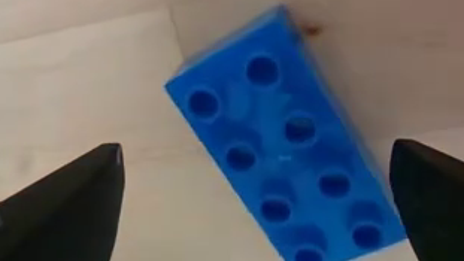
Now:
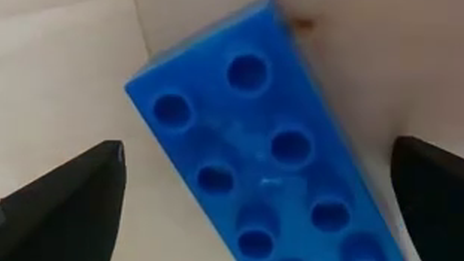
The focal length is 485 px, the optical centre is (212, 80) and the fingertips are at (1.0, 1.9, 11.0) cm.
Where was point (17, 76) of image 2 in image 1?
[73, 77]
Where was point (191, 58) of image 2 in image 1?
[216, 61]
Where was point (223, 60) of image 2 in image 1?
[242, 61]
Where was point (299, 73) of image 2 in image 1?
[304, 71]
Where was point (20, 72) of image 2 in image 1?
[75, 74]
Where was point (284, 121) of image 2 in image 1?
[293, 110]
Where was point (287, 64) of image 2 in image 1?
[294, 64]
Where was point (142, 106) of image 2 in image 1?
[179, 101]
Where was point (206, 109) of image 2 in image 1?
[231, 102]
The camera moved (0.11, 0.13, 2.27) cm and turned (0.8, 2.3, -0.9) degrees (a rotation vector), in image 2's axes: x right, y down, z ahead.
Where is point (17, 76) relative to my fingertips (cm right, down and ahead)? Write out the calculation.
Match in image 1: (73, 77)
Lens distortion: small
With the camera's turn undone = (73, 77) rotated by (-0.8, -2.3, 0.9) degrees = (52, 81)
Parallax in x = 52 − 17 = 35 px
Pixels from centre = 52 − 212 = -160 px
Depth = (focal length × move right − pixels from centre × move ahead) ÷ parallax = (485 × 0.11 − (-160) × 2.27) ÷ 35 = (53.35 − (-363.2)) ÷ 35 = 416.55 ÷ 35 = 11.9 cm
Right of the camera = (x − centre x) × depth ÷ focal length = (17 − 212) × 11.9 ÷ 485 = -4.8 cm
Down from the camera = (y − centre y) × depth ÷ focal length = (76 − 80) × 11.9 ÷ 485 = -0.1 cm
From the fingertips = (right, down, depth) − fingertips = (-4.8, -0.1, 11.9) − (1.0, 1.9, 11.0) = (-5.8, -2.0, 0.9) cm
Between the fingers? no
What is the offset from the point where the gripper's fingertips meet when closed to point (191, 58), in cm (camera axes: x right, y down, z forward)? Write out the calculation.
Match in image 1: (216, 61)
Lens distortion: small
With the camera's turn undone = (216, 61) rotated by (-0.8, -2.3, 0.9) degrees = (197, 68)
Parallax in y = 68 − 58 = 10 px
Pixels from centre = 68 − 80 = -12 px
Depth = (focal length × move down − pixels from centre × move ahead) ÷ parallax = (485 × 0.13 − (-12) × 2.27) ÷ 10 = (63.05 − (-27.24)) ÷ 10 = 90.29 ÷ 10 = 9.0 cm
Right of the camera = (x − centre x) × depth ÷ focal length = (191 − 212) × 9.0 ÷ 485 = -0.4 cm
Down from the camera = (y − centre y) × depth ÷ focal length = (58 − 80) × 9.0 ÷ 485 = -0.4 cm
From the fingertips = (right, down, depth) − fingertips = (-0.4, -0.4, 9.0) − (1.0, 1.9, 11.0) = (-1.4, -2.3, -2.0) cm
Between the fingers? no
